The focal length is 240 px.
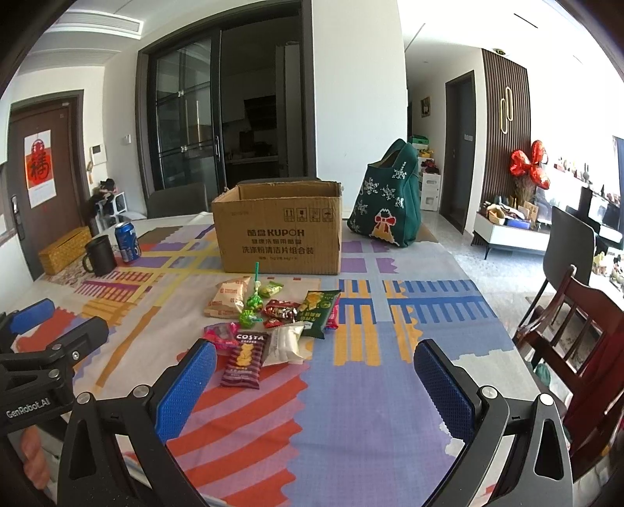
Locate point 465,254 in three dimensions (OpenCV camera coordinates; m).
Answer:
(1.525, -0.145, 2.113)

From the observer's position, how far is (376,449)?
17.5 cm

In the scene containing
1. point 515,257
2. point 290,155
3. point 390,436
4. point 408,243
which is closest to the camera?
point 390,436

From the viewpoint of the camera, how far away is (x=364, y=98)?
1218 mm

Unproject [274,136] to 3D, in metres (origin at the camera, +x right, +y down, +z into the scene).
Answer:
(-0.647, -2.074, 3.324)

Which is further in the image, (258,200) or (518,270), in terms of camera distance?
(518,270)

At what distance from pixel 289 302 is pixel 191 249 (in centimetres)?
38.4

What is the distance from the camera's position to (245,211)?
1.276 ft

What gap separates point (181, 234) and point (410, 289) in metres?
0.684

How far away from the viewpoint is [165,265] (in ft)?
1.656

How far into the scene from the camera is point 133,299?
1.258ft

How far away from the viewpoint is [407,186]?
0.517 metres

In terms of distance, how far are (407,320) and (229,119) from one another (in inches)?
159.85

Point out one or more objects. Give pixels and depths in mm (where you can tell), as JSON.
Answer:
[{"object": "open cardboard box", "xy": [279, 233], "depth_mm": 408}, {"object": "green chip bag", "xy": [318, 312], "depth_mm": 318}, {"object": "woven yellow box", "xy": [64, 250]}, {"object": "black mug", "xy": [100, 255]}, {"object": "pink packet", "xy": [218, 335], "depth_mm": 283}, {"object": "white packet", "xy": [285, 343], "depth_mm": 271}]

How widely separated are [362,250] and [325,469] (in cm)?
44.6

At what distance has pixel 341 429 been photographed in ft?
0.647

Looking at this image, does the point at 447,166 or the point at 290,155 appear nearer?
the point at 290,155

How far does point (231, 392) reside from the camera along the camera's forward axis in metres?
0.234
